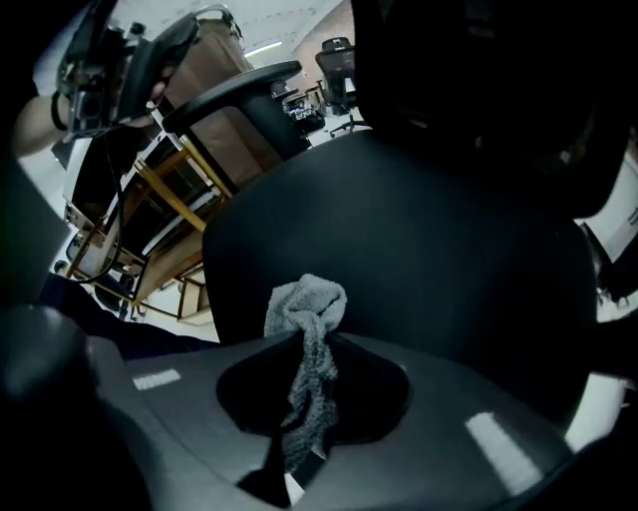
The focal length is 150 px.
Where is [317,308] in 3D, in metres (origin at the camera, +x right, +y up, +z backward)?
(-0.002, -0.040, -0.111)

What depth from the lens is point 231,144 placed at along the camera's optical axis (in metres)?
0.45

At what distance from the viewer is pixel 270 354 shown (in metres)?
0.07

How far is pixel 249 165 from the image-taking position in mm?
534

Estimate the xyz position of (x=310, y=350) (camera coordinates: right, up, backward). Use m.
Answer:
(-0.007, -0.062, -0.090)

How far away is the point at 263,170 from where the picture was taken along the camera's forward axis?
57.1 cm

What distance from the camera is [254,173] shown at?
56.2cm

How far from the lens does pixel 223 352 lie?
6.0 centimetres

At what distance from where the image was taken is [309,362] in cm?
8.8

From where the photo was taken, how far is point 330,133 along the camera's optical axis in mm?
1917

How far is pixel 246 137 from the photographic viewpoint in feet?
1.49

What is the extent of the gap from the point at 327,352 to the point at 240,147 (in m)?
0.70

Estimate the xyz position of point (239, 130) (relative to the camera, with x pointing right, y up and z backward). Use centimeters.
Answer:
(-30.4, 47.6, -42.8)
